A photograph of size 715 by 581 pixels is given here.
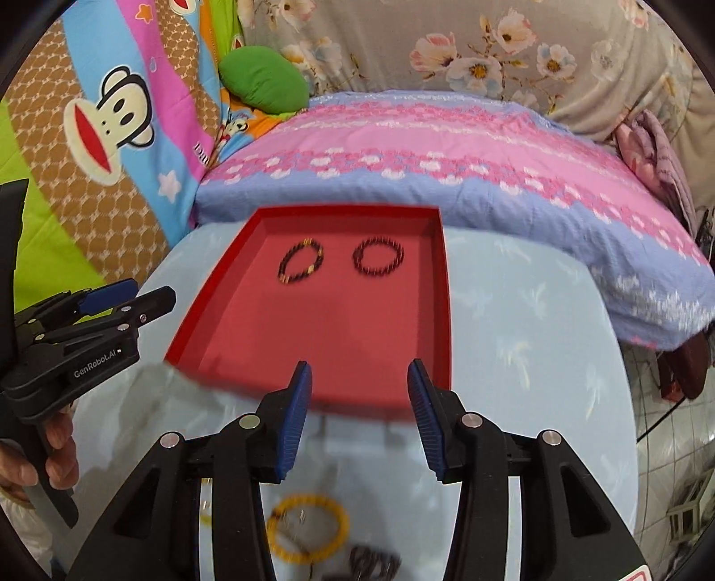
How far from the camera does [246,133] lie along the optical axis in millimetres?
594

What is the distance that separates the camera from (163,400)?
226 mm

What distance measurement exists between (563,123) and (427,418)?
4.012ft

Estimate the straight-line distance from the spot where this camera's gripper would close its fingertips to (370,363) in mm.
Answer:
113

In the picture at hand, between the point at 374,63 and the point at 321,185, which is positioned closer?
the point at 321,185

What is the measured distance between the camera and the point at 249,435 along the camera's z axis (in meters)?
0.07

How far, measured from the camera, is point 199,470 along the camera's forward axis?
0.199 feet

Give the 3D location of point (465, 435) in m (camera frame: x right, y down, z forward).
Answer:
(0.031, 0.039, 0.070)

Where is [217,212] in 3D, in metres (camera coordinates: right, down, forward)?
(-0.269, -0.168, 0.463)

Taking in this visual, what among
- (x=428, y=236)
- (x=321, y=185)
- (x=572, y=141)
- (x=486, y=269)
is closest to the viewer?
(x=486, y=269)

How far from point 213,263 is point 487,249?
374 millimetres

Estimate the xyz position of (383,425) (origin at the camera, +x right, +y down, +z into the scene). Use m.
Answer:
(0.019, 0.099, 0.204)

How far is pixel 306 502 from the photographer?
0.546 feet

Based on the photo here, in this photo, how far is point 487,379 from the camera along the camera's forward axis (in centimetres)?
21.8

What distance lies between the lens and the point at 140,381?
24.0 cm

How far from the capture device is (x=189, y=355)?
0.23 metres

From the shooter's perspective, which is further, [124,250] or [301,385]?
[124,250]

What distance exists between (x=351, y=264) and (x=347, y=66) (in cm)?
98.4

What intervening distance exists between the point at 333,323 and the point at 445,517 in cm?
20.4

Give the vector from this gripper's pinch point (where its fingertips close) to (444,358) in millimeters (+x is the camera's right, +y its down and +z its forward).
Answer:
(63, 7, 70)

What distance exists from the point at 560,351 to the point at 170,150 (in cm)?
66.8

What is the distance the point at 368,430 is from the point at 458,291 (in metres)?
0.17

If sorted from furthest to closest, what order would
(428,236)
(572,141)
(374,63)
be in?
1. (374,63)
2. (572,141)
3. (428,236)

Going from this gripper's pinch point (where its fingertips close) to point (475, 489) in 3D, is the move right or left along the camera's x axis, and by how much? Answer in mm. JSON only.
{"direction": "right", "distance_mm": 26}

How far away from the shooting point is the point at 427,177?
39.4 centimetres

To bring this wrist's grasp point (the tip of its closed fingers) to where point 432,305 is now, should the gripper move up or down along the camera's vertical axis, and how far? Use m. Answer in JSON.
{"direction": "up", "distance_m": 0.032}

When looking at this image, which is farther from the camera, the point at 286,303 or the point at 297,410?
the point at 286,303
